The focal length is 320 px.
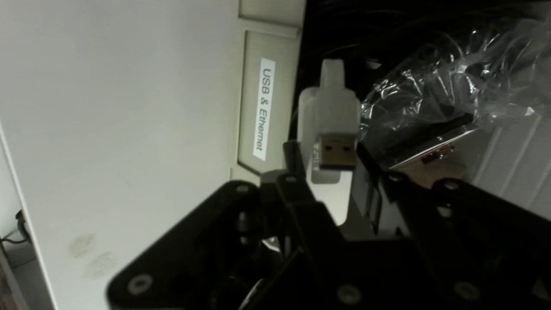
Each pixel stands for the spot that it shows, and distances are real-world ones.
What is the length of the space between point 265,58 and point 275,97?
0.03 meters

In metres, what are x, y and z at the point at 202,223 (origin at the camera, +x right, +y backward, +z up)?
(-0.023, -0.100, -0.022)

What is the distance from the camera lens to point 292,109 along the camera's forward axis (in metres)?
0.21

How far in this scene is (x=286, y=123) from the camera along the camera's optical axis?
21.4cm

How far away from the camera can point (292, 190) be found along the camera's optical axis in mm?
118

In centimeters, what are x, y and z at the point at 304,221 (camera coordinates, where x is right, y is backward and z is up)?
(0.9, -9.3, -2.0)

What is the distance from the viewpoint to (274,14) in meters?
0.20

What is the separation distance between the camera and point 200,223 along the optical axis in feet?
0.33

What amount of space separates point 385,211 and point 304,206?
34 mm

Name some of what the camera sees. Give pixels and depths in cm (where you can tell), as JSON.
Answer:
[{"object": "white extension cable", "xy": [338, 112]}, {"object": "white shelf board", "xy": [129, 108]}, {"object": "grey bin", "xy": [284, 86], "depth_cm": 20.7}]

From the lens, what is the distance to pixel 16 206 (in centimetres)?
47.9

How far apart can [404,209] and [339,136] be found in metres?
0.06

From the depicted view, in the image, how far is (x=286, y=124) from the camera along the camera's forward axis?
215 millimetres

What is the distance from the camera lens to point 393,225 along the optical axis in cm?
10.4
